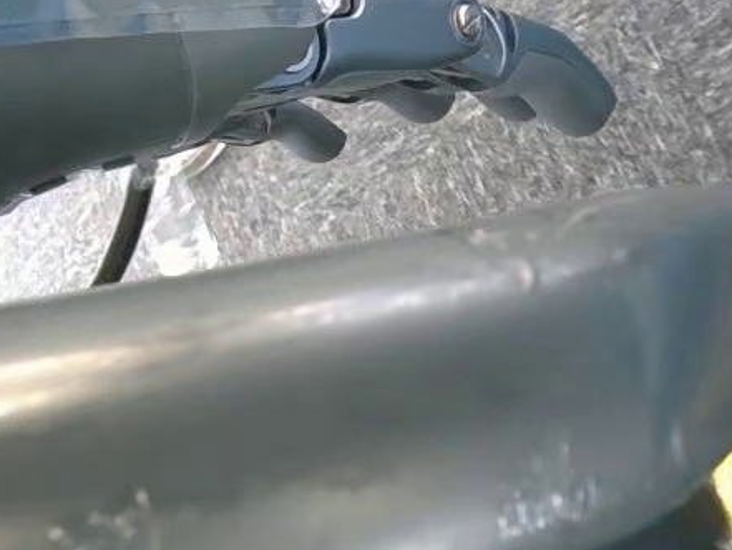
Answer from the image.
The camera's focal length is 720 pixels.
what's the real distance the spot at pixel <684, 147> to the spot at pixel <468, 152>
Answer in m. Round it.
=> 0.19 m
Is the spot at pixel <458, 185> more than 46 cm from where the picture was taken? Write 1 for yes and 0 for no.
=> 1
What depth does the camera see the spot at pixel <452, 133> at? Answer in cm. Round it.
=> 65 cm
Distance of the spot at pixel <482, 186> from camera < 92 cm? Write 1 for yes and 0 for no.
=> 1
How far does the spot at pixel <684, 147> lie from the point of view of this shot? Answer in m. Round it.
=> 0.51 m
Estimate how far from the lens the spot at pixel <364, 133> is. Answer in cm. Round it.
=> 72 cm
